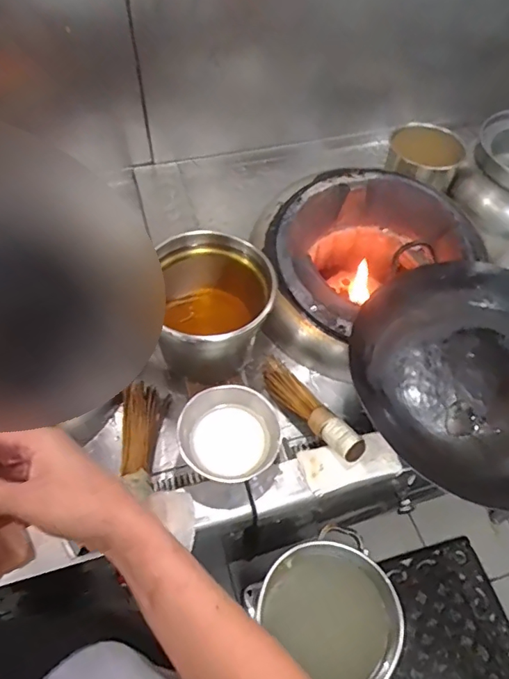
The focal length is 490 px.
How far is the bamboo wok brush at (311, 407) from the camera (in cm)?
93.2
